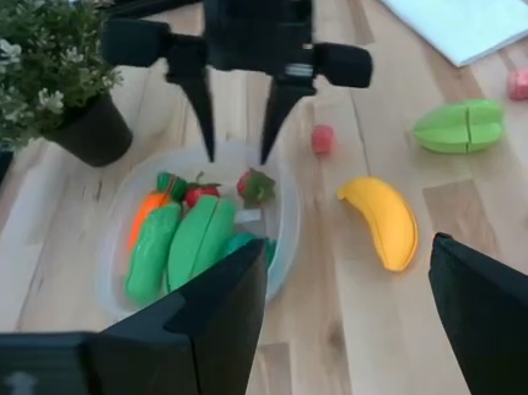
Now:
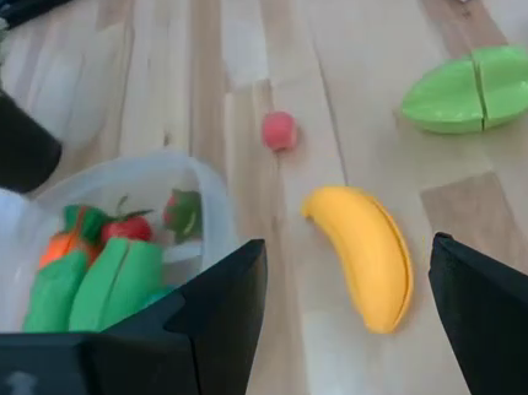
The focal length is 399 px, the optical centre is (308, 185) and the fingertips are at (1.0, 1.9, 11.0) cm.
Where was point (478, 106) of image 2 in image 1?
[465, 134]
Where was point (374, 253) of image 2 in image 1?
[395, 218]
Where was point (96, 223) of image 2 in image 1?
[182, 188]
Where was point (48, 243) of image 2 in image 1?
[146, 197]
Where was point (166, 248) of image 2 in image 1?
[237, 211]
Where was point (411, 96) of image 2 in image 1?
[420, 124]
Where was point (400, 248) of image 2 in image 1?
[410, 218]
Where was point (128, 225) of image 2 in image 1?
[208, 191]
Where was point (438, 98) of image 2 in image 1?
[439, 127]
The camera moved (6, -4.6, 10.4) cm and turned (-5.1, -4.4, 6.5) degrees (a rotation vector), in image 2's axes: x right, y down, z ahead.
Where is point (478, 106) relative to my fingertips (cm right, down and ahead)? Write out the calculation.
Match in image 1: (465, 134)
Lens distortion: small
Without the rotation = (465, 134) rotated by (5.1, 4.4, -6.5) degrees = (495, 75)
Disparity in y = 75 - 106 = -31 px
Pixels from centre = 75 - 185 = -110 px
Depth = (focal length × move down - pixels from centre × move ahead) / disparity = (399 × (-4.6) - (-110) × 10.4) / (-31) = (-1835.4 - (-1144)) / (-31) = -691.4 / (-31) = 22.3 cm
Right of the camera = (x - centre x) × depth / focal length = (478 - 308) × 22.3 / 399 = 9.5 cm
Down from the camera = (y - centre y) × depth / focal length = (106 - 185) × 22.3 / 399 = -4.4 cm
Offset = (right, down, depth) - fingertips = (9.5, -4.4, 22.3) - (1.0, 1.9, 11.0) = (8.5, -6.3, 11.3) cm
If I closed now, would that point be between the fingertips? no
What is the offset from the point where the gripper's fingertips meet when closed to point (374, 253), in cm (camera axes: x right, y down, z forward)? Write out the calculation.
Match in image 1: (395, 218)
Lens distortion: small
Without the rotation = (395, 218) rotated by (5.1, 4.4, -6.5) degrees = (429, 171)
Disparity in y = 171 - 253 = -82 px
Pixels from centre = 171 - 185 = -14 px
Depth = (focal length × move down - pixels from centre × move ahead) / disparity = (399 × (-4.6) - (-14) × 10.4) / (-82) = (-1835.4 - (-145.6)) / (-82) = -1689.8 / (-82) = 20.6 cm
Right of the camera = (x - centre x) × depth / focal length = (374 - 308) × 20.6 / 399 = 3.4 cm
Down from the camera = (y - centre y) × depth / focal length = (253 - 185) × 20.6 / 399 = 3.5 cm
Offset = (right, down, depth) - fingertips = (3.4, 3.5, 20.6) - (1.0, 1.9, 11.0) = (2.4, 1.6, 9.6) cm
If I closed now, would that point be between the fingertips? no
